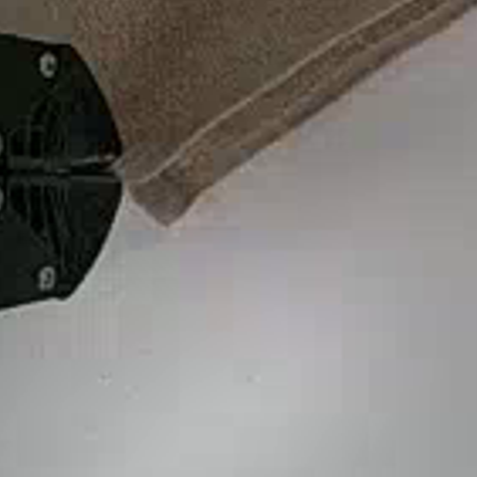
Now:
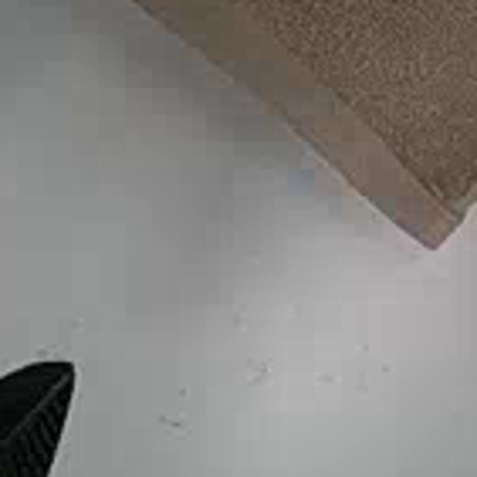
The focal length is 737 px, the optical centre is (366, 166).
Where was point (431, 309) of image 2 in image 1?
[215, 342]
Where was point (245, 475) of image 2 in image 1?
[1, 467]
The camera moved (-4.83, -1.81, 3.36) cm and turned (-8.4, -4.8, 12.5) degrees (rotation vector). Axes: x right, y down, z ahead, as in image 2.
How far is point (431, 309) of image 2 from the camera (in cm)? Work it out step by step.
Match in image 1: (215, 342)
Lens distortion: small
Without the rotation = (215, 342) rotated by (8.4, 4.8, -12.5) degrees = (310, 251)
Parallax in x = 310 - 431 = -121 px
Pixels from centre = 310 - 366 = -56 px
Depth = (focal length · move right - pixels from centre · move ahead) / parallax = (737 · (-4.83) - (-56) · 3.36) / (-121) = (-3559.71 - (-188.16)) / (-121) = -3371.55 / (-121) = 27.9 cm
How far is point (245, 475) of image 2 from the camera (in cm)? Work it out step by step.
Match in image 1: (1, 467)
Lens distortion: small
Without the rotation = (1, 467) rotated by (8.4, 4.8, -12.5) degrees = (147, 399)
Parallax in x = 147 - 245 = -98 px
Pixels from centre = 147 - 366 = -219 px
Depth = (focal length · move right - pixels from centre · move ahead) / parallax = (737 · (-4.83) - (-219) · 3.36) / (-98) = (-3559.71 - (-735.84)) / (-98) = -2823.87 / (-98) = 28.8 cm
